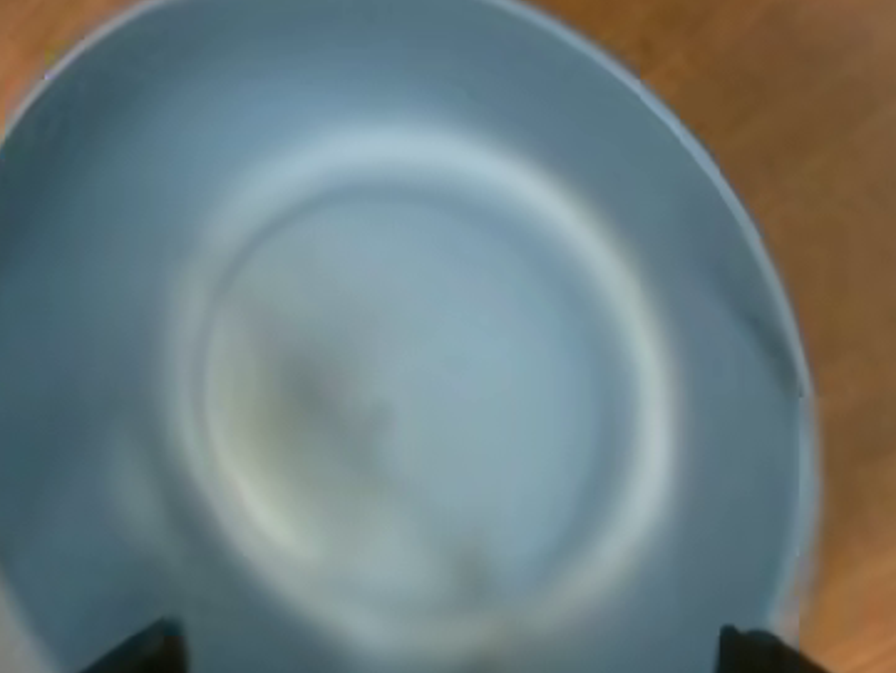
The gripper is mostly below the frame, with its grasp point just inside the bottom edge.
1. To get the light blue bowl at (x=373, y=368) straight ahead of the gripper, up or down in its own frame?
Down
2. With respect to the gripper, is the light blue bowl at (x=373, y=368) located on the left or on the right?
Left
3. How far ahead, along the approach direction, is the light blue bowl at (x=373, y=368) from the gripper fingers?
12.5 cm
